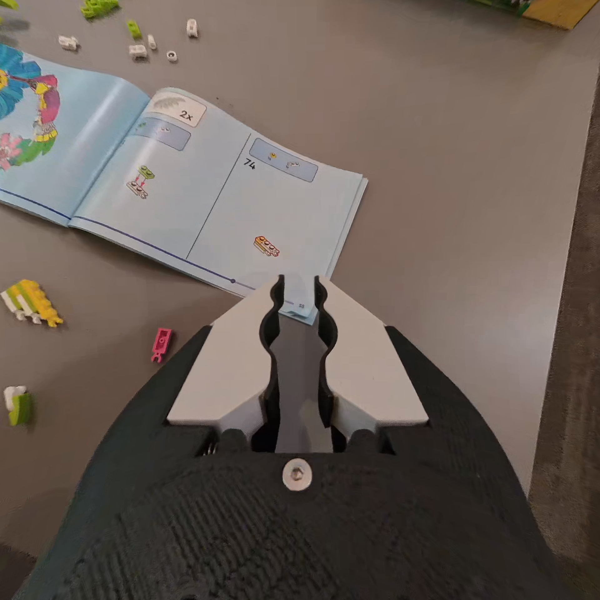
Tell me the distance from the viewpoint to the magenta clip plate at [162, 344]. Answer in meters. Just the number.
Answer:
0.168
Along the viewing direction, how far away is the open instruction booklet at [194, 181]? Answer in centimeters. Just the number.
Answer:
18.9
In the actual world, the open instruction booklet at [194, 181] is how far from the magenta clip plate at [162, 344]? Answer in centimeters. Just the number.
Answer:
12.1
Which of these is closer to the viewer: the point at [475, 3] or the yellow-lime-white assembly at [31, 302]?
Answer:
yellow-lime-white assembly at [31, 302]
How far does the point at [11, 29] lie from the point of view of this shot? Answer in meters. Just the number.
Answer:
0.221
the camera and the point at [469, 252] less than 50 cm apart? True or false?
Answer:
true
